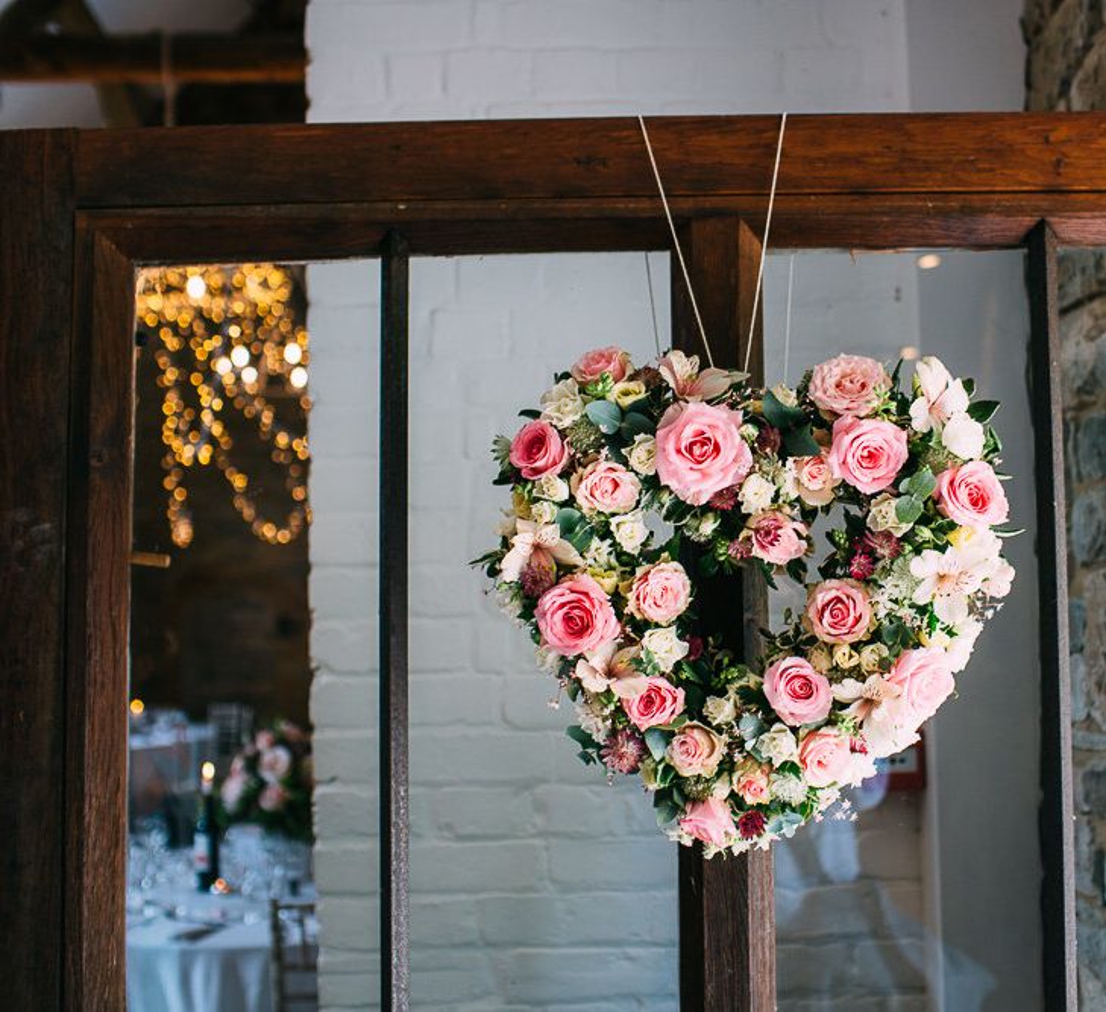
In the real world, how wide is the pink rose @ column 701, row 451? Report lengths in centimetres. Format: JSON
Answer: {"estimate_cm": 7.1}
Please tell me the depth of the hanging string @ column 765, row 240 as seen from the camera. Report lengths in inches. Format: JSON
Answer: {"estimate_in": 58.4}
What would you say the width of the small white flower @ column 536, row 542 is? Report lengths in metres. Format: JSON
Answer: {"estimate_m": 0.052}
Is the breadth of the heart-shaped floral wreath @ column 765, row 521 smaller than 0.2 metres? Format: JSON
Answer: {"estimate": false}
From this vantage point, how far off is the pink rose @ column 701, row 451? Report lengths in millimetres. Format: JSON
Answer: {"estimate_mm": 1323}
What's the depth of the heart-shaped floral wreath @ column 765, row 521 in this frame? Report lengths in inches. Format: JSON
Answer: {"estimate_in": 53.1}
